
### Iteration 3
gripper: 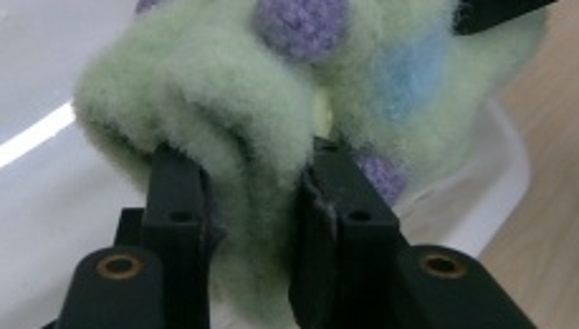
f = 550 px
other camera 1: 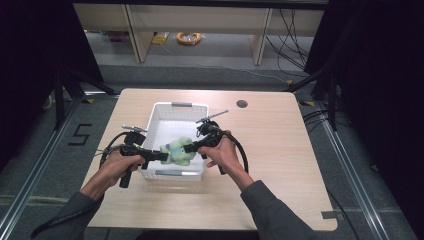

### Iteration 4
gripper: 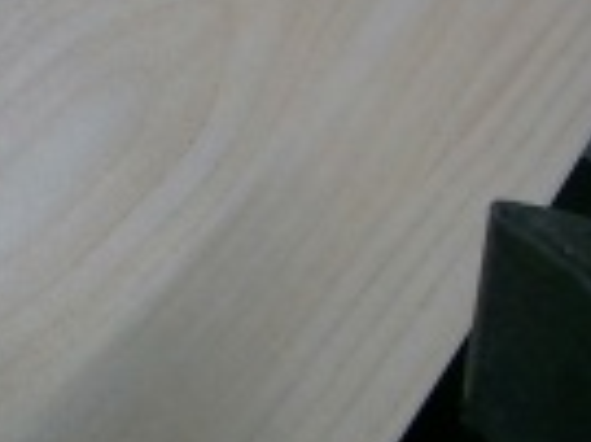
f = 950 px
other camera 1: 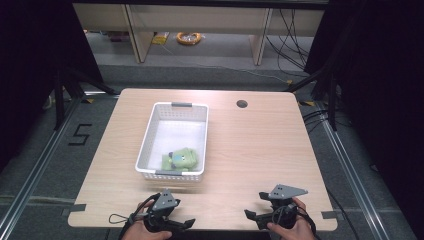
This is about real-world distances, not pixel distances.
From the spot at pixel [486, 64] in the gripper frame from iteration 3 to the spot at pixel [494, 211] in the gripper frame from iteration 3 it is 5.7 cm.
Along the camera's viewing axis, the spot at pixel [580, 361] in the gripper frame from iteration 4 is 8.6 cm out.
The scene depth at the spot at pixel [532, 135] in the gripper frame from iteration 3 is 36.9 cm.
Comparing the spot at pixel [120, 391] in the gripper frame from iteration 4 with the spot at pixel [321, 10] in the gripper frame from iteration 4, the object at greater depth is the spot at pixel [321, 10] in the gripper frame from iteration 4.
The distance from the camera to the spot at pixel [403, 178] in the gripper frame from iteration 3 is 10.8 cm.
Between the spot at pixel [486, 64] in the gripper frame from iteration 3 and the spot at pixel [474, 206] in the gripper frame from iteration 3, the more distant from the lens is the spot at pixel [474, 206] in the gripper frame from iteration 3.
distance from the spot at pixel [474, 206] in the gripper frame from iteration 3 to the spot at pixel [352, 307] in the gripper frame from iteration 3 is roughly 11.2 cm
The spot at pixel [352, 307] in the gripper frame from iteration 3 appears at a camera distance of 7.5 cm.
